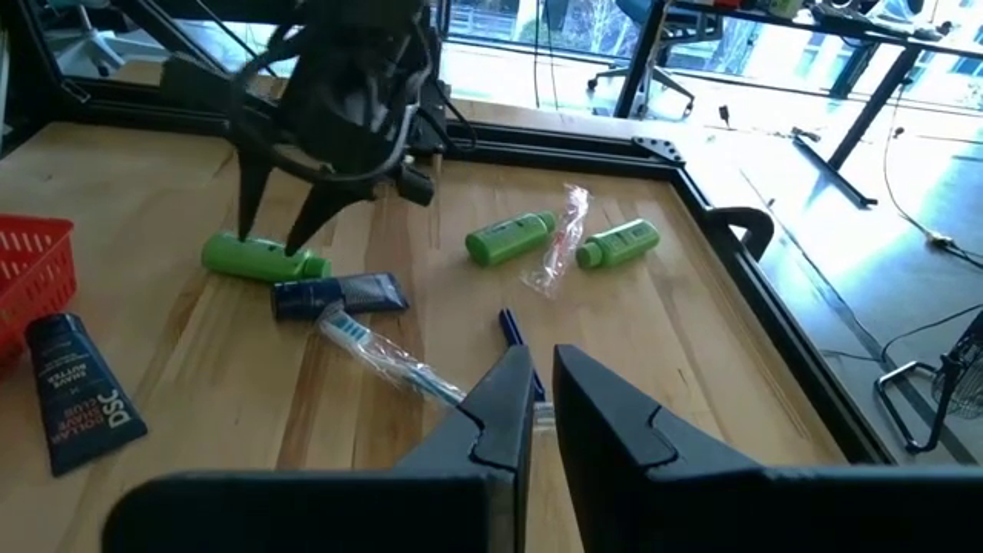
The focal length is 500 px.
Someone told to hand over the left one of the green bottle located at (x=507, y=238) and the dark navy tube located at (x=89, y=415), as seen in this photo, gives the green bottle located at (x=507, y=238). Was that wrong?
yes
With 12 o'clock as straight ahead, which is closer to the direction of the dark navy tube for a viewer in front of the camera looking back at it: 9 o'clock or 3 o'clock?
3 o'clock
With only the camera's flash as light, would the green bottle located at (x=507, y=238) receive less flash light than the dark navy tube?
yes
